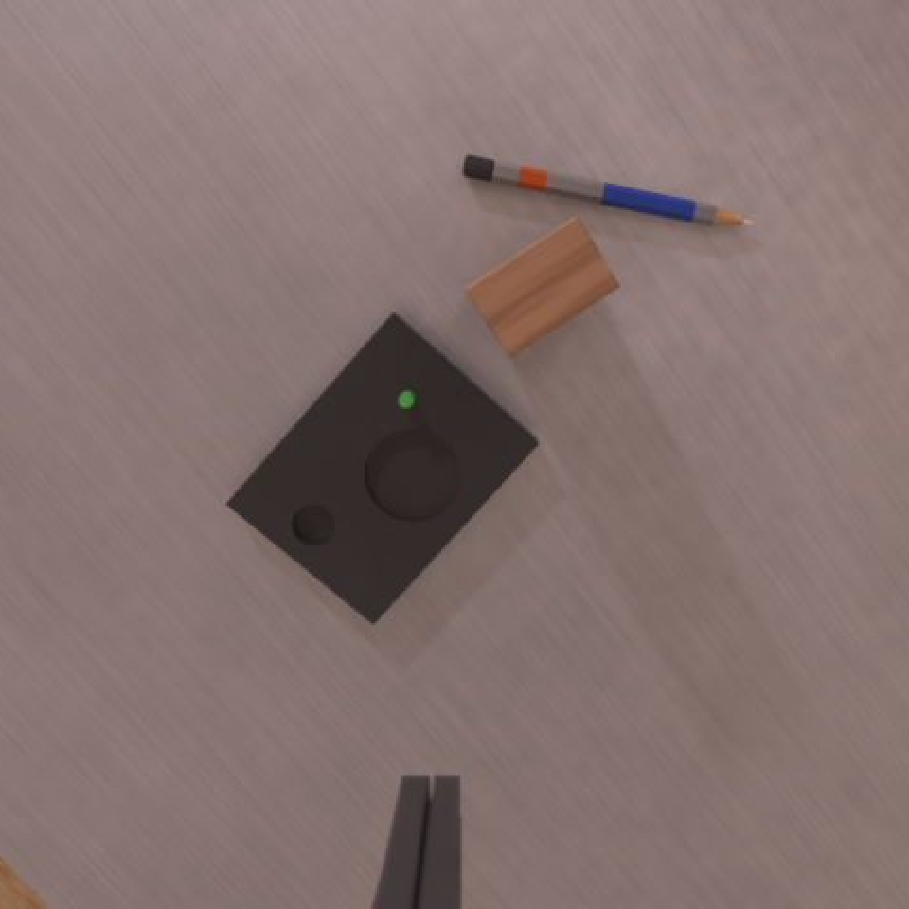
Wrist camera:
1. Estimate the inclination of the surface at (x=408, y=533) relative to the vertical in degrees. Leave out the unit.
90
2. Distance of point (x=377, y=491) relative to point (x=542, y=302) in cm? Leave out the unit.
13
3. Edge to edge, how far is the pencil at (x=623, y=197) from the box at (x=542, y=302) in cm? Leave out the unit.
1
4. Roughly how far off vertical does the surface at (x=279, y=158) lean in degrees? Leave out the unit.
90
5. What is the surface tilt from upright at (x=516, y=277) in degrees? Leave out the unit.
90
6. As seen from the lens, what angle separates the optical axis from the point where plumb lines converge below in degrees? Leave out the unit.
11
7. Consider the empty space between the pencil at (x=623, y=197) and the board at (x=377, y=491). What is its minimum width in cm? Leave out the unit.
6
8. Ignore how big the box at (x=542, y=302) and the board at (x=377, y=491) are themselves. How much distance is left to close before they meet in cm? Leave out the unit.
2
